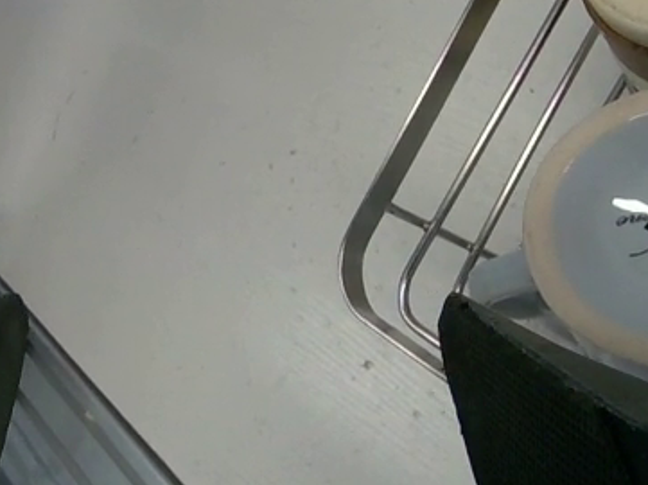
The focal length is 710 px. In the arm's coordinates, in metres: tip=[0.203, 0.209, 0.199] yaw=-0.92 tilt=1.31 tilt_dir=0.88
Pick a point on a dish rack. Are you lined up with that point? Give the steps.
Dish rack: pixel (490, 11)
Going straight down, the gripper lands at: (531, 366)
Error right in the image ≈ 0.013 m (as if seen from straight overhead; perspective puts the point's pixel left of the landing spot)
Error up in the image ≈ 0.149 m
Image right, in the arm's axes = (cos(yaw), sin(yaw)) = (cos(-0.92), sin(-0.92)) = (0.606, -0.796)
Image up, in the arm's axes = (-sin(yaw), cos(yaw)) = (0.796, 0.606)
Move = error right · image right + error up · image up = 0.013 · (0.606, -0.796) + 0.149 · (0.796, 0.606) = (0.126, 0.080) m
New position = tip + move = (0.203, 0.209) + (0.126, 0.080) = (0.329, 0.289) m
Length of the move = √(0.126² + 0.080²) = 0.149 m
Lined up (within 0.02 m)? 0.149 ≥ 0.02, so no
